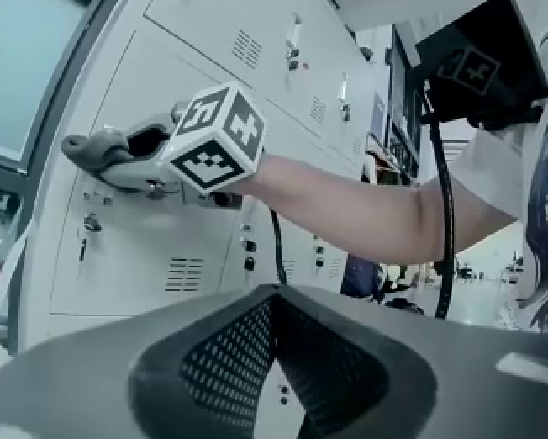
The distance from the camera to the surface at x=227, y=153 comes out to 218 millimetres.
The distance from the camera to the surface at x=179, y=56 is 339 millimetres.
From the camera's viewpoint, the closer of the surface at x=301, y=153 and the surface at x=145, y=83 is the surface at x=145, y=83.
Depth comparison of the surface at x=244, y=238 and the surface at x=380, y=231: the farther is the surface at x=244, y=238.
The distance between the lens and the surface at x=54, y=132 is 266 millimetres.
